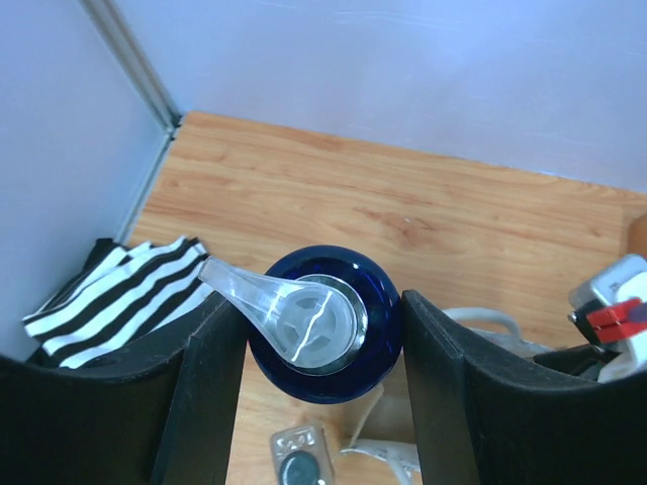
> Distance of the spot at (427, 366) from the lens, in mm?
Somewhere near 103 mm.
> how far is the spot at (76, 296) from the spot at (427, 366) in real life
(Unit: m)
The distance is about 0.584 m.
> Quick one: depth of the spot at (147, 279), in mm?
Around 560 mm.
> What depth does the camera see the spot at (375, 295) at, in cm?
Approximately 13.5 cm.
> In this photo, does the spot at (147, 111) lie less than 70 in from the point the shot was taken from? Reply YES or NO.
YES
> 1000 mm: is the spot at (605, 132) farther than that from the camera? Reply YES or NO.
NO
